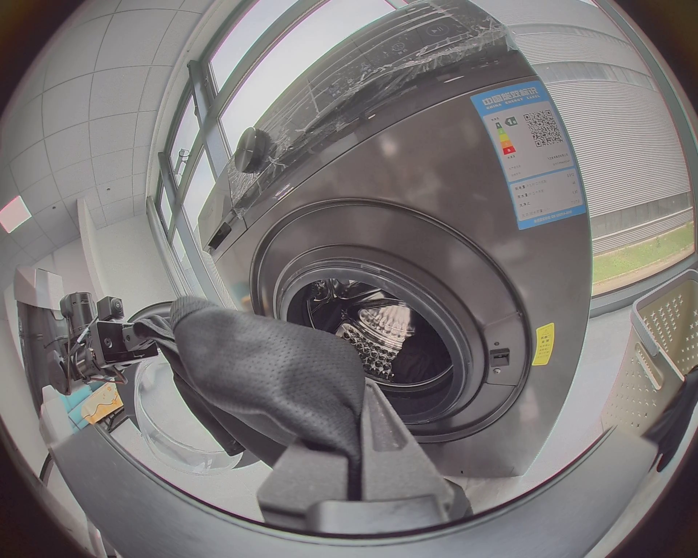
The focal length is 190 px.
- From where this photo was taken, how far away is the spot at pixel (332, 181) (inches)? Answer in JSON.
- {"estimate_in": 7}
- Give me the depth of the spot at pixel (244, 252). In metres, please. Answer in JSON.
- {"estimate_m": 0.30}
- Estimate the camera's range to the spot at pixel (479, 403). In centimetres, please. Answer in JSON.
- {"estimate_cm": 20}
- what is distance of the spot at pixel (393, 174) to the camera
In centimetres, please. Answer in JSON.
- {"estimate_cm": 14}
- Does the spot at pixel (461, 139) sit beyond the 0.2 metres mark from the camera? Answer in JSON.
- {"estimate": false}
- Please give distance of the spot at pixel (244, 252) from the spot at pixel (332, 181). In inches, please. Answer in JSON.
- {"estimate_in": 8}
